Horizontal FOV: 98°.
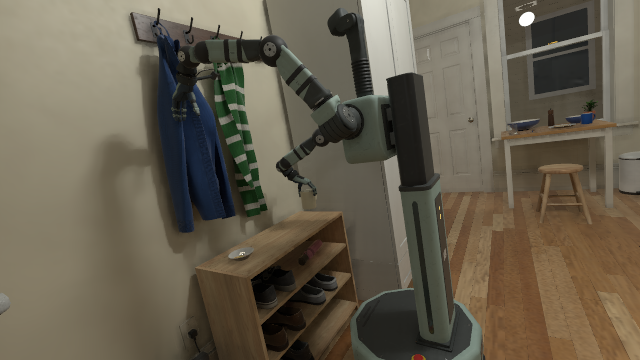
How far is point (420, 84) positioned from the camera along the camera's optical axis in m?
0.961

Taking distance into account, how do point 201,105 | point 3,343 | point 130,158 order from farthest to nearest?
point 201,105 → point 130,158 → point 3,343

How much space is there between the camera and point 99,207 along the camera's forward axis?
0.949 metres

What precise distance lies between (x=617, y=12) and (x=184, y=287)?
13.638ft

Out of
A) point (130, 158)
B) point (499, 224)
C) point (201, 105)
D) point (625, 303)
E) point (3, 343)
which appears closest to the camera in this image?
point (3, 343)

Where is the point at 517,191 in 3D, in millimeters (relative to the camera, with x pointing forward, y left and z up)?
(3350, -2362, -138)

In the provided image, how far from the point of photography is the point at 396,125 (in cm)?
93.2

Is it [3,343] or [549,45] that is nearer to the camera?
[3,343]

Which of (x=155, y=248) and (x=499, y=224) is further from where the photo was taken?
(x=499, y=224)

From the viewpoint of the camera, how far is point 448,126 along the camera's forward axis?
11.829 feet

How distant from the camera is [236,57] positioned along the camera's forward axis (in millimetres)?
857

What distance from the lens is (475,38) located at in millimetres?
3227

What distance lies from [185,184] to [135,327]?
21.40 inches

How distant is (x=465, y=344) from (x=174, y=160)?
1.277 metres

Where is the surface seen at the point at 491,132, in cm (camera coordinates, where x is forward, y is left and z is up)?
(337.2, -206.5, 57.2)

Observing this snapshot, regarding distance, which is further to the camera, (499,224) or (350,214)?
(499,224)

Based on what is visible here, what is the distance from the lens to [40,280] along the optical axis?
0.821 m

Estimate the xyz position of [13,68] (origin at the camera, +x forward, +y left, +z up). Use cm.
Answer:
(80.1, 87.7, 31.9)

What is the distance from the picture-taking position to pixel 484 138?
11.173 feet

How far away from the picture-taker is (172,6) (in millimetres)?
1208

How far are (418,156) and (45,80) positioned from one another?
3.893 ft

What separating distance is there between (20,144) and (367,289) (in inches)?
66.39

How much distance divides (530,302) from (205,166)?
5.850 ft
